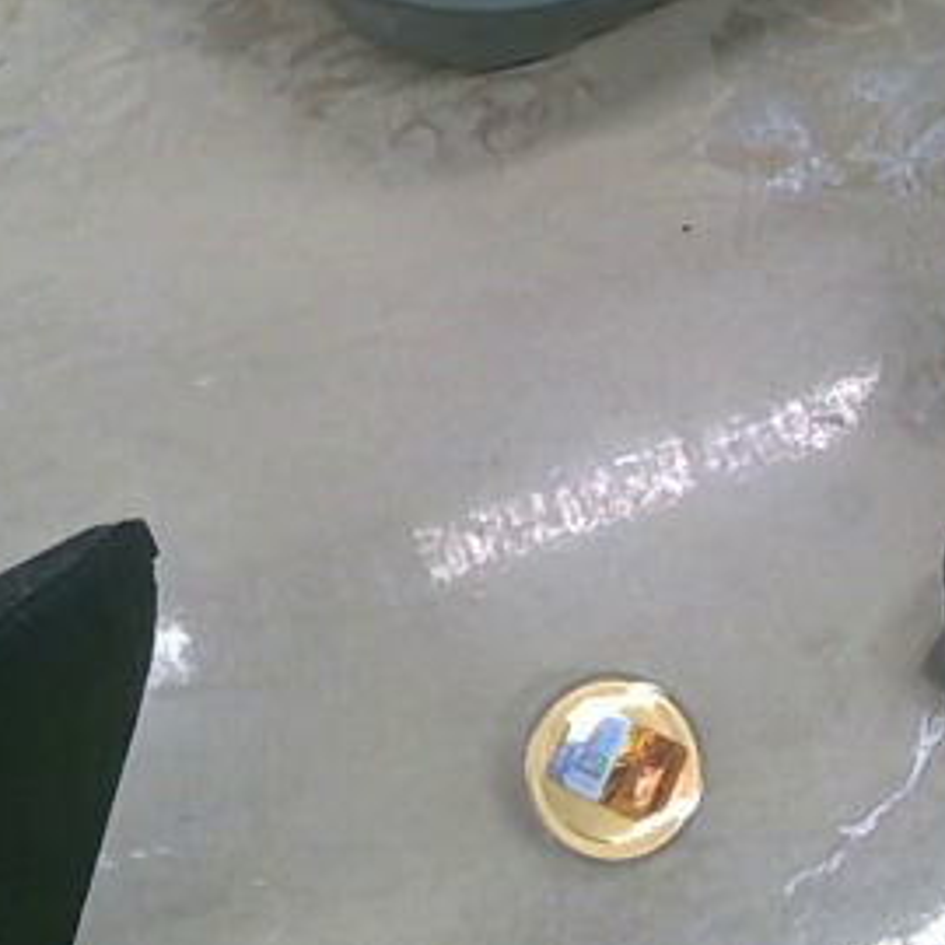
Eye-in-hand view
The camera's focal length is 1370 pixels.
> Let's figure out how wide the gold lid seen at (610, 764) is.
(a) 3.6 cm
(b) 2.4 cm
a
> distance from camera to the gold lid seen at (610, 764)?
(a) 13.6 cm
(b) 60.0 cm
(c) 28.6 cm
c
